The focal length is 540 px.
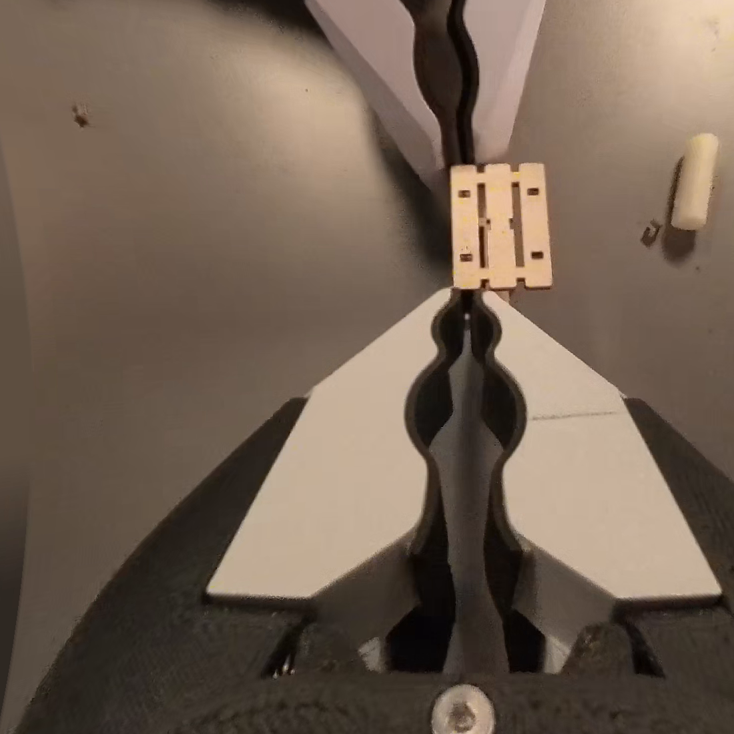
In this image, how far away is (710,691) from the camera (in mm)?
51

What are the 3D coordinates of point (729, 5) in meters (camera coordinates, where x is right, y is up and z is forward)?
(0.119, 0.120, 0.153)

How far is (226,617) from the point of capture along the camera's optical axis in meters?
0.068

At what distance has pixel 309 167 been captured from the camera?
0.611 ft

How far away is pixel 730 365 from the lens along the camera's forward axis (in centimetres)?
13.4

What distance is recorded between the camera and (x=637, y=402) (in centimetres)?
8.8

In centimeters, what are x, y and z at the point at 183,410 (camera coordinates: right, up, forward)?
(-5.4, -1.3, 18.2)

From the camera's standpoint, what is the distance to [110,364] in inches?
7.57

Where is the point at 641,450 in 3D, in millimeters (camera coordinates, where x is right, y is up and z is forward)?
(44, -13, 79)

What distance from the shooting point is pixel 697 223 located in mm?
138

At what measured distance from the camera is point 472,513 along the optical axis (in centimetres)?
14.9

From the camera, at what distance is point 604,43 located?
16.4 centimetres
